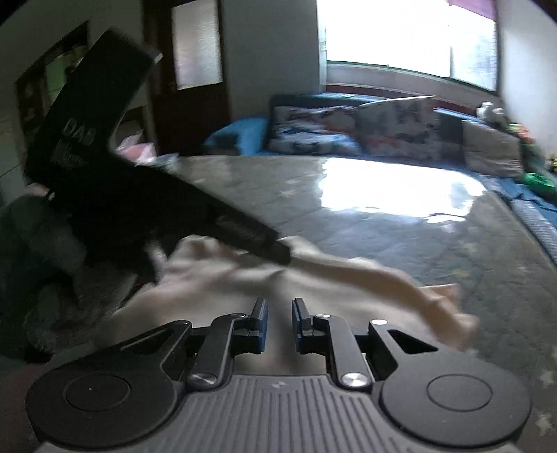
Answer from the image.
- Depth of the point at (445, 420) from the viewer?
- 0.03m
- Which is the far one, the point at (457, 271) or the point at (240, 142)?
- the point at (240, 142)
- Find the distance between the point at (319, 124) and the camera.
- 1.73m
